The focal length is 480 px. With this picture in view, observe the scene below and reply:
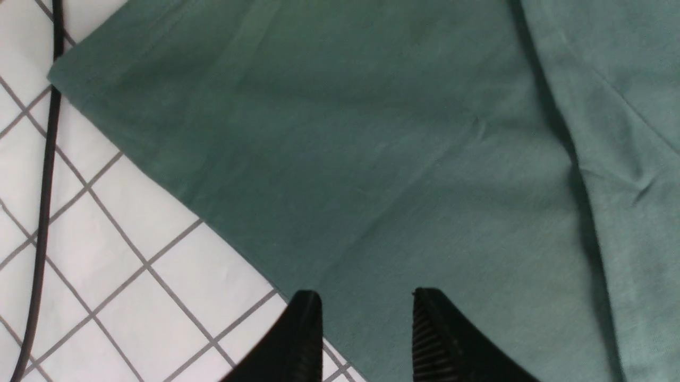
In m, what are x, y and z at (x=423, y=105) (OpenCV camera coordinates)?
(0.033, -0.043, 0.220)

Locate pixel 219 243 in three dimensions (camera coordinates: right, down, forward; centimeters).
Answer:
(-6.3, 2.1, 23.1)

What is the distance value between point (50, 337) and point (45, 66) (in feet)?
0.440

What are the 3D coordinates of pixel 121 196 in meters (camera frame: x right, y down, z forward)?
(-0.111, -0.002, 0.235)

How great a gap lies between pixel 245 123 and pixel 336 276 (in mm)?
84

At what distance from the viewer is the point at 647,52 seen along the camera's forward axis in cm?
21.1

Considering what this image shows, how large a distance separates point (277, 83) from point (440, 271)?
0.379 ft

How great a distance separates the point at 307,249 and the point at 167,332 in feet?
0.266

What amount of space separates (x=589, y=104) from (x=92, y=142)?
0.233 meters

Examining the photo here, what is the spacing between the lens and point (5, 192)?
9.46 inches

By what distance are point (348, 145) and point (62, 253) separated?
0.151 m

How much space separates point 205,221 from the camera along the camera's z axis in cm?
23.0

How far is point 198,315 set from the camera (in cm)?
23.4

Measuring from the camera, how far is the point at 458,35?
217 mm

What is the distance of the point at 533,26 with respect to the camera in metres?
0.214

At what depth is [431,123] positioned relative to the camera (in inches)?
8.64

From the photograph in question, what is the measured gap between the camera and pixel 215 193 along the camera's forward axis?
229 millimetres

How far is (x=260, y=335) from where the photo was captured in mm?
232
